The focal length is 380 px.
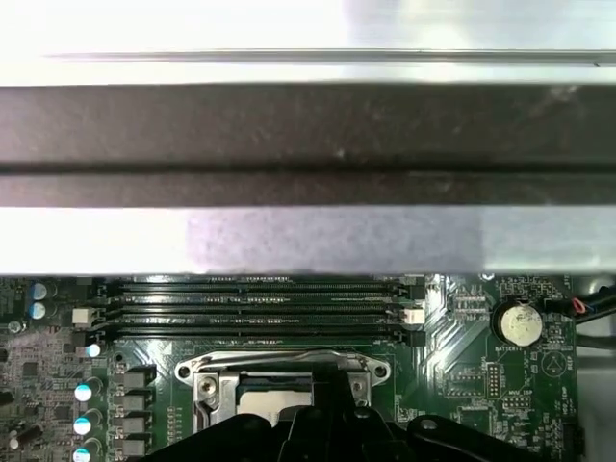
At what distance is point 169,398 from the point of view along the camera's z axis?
0.181 m

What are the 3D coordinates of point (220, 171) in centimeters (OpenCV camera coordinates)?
(-0.8, -0.6, 3.6)

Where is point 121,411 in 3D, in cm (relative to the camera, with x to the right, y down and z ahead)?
(-8.9, 8.4, 17.9)

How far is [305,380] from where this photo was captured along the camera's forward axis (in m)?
0.176

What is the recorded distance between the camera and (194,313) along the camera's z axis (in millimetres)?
183

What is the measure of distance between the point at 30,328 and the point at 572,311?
0.254 meters

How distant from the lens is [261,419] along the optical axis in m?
0.106

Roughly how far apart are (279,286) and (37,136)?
0.152 m

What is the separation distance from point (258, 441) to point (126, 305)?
11.3cm

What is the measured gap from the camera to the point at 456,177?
1.45 inches

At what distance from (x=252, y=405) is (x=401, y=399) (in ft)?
0.233

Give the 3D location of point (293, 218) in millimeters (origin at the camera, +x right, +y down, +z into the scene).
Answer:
(-1, -2, 36)

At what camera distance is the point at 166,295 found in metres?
0.183

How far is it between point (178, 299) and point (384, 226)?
165 millimetres

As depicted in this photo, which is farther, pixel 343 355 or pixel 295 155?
pixel 343 355

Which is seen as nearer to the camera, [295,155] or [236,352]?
[295,155]

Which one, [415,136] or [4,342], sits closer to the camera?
[415,136]

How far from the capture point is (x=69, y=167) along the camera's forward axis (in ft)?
0.118

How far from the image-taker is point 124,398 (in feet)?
0.574

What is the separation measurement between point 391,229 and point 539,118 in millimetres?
18

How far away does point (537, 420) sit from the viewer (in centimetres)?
18.2
